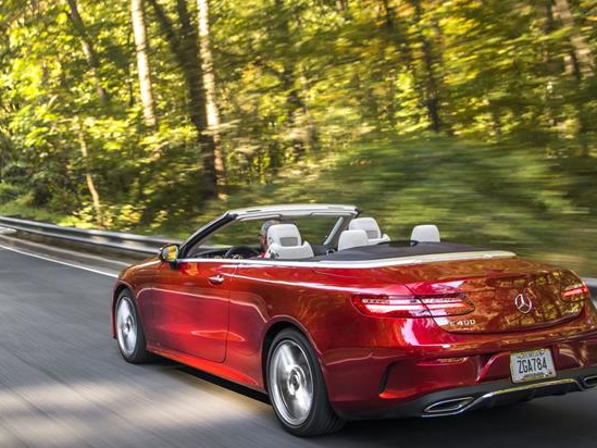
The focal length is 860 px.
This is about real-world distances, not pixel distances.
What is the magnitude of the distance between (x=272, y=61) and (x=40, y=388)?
10.5m

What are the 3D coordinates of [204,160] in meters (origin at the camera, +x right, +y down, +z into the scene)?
(-2.08, -1.41, 19.00)

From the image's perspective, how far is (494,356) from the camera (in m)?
4.58

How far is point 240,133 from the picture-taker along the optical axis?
1810 centimetres

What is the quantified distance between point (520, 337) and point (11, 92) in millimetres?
21779

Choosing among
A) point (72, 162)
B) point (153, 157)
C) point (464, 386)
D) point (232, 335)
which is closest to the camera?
point (464, 386)

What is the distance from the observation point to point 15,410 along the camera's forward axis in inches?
230

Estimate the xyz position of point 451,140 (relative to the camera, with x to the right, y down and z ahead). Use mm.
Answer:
(2199, -1204, 12628)

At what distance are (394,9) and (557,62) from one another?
2721 millimetres

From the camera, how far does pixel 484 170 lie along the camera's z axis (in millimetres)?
11803

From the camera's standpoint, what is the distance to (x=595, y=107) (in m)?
12.3

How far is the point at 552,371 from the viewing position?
189 inches

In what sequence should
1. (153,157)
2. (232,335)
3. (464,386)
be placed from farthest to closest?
(153,157) > (232,335) > (464,386)

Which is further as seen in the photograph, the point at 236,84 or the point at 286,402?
the point at 236,84

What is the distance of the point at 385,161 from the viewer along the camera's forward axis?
12814 millimetres

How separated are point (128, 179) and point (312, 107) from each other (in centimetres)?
905

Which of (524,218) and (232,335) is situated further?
(524,218)

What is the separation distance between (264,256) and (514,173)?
6306mm

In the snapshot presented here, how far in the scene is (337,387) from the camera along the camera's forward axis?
478 centimetres

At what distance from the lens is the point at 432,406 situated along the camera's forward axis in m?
4.52

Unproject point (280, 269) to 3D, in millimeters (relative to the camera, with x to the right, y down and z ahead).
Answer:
(-119, 282, 5429)

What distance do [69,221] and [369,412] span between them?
989 inches

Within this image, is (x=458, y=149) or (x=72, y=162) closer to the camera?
(x=458, y=149)
